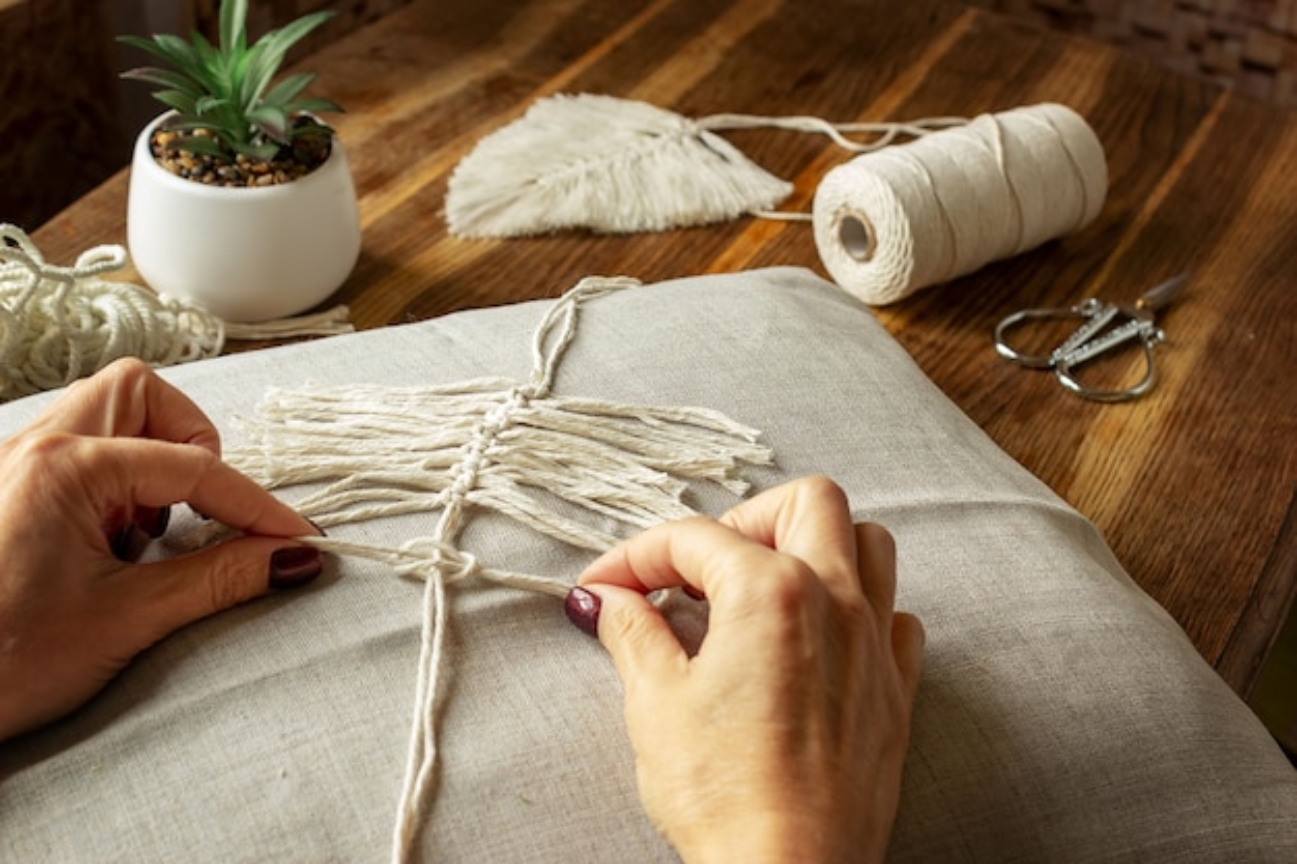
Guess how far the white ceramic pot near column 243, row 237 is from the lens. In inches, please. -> 38.8
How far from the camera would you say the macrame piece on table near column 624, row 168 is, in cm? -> 114.2
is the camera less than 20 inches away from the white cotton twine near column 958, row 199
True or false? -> false
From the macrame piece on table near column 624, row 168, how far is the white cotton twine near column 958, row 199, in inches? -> 6.7
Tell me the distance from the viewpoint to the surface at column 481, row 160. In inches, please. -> 44.7
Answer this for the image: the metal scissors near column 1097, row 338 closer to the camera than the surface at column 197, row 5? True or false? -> true
